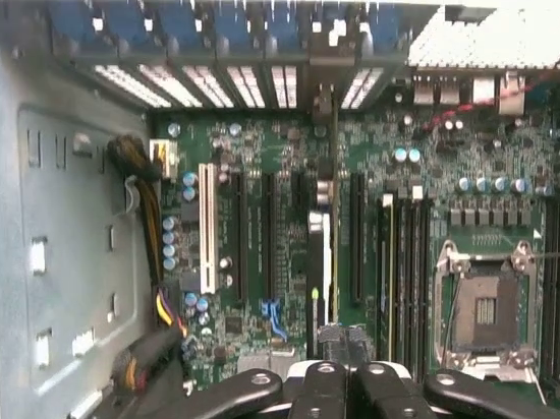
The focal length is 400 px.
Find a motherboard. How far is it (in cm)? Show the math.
Position in the image: (395, 219)
Opposite edges: (164, 240), (559, 233)
Apparent span = √((559 - 164)² + (240 - 233)²) = 395 px
Actual span ≈ 28.1 cm
Distance = focal length × actual span / apparent span = 400 × 28.1 / 395 = 28.5 cm
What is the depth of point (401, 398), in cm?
9.4
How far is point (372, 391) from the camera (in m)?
0.099
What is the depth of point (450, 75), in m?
0.259
